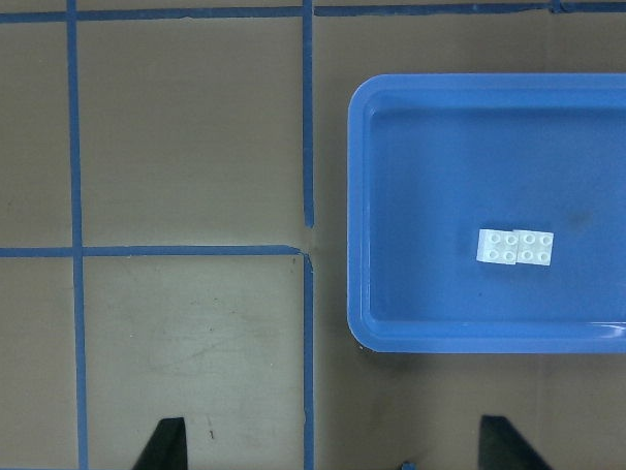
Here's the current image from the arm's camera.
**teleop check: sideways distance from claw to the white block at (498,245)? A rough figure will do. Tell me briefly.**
18 cm to the right, more or less.

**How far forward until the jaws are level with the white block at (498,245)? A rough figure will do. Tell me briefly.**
Roughly 31 cm.

